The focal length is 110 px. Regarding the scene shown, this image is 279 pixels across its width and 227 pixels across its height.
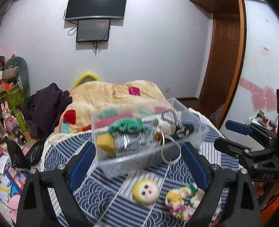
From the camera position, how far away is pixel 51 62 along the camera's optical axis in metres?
1.008

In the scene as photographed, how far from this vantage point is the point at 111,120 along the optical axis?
315 millimetres

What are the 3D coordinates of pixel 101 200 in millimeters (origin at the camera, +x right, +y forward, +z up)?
(-74, 165, -169)

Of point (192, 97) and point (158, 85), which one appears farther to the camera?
point (192, 97)

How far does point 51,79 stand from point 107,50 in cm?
83.0

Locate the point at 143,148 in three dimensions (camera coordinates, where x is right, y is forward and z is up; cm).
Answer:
(0.7, 20.8, -6.5)

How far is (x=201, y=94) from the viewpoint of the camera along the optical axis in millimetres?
2194

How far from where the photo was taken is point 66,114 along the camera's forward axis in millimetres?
531

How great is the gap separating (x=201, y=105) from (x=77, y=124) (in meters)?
2.326

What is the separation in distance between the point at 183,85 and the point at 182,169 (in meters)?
2.060

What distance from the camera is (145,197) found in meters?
0.155

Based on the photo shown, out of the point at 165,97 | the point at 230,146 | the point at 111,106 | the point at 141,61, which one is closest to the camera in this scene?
the point at 230,146

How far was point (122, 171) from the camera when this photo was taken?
0.203 m

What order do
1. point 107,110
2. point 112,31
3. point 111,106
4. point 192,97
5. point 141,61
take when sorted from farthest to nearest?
1. point 192,97
2. point 141,61
3. point 112,31
4. point 111,106
5. point 107,110

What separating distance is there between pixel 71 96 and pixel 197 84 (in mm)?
2337

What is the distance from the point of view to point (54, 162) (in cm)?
21.3

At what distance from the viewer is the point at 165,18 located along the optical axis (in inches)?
48.12

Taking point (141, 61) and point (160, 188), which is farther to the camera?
point (141, 61)

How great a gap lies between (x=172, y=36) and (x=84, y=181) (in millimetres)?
1921

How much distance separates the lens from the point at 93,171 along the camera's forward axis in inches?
8.49

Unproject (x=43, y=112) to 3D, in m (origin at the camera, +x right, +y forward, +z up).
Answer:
(-0.516, 0.452, 0.002)

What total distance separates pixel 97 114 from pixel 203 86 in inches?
94.62

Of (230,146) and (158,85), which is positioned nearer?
(230,146)
